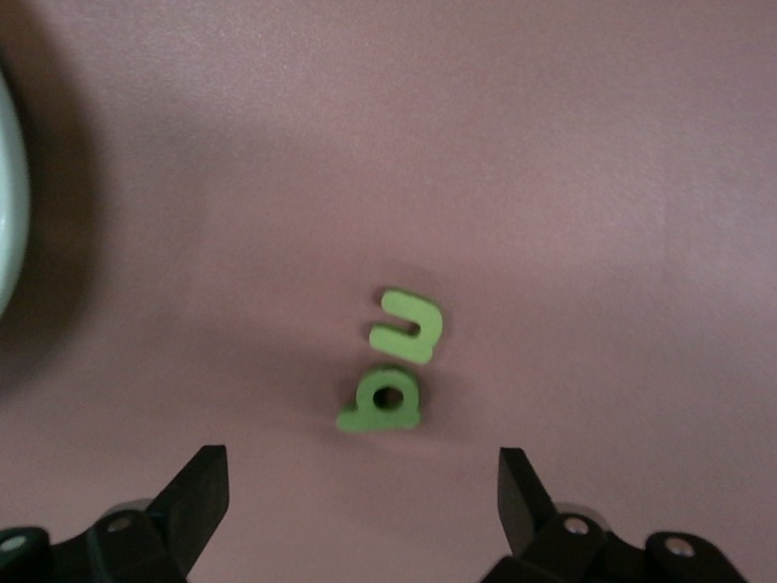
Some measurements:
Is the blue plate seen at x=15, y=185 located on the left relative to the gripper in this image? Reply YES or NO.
YES
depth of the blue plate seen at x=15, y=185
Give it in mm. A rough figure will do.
145 mm
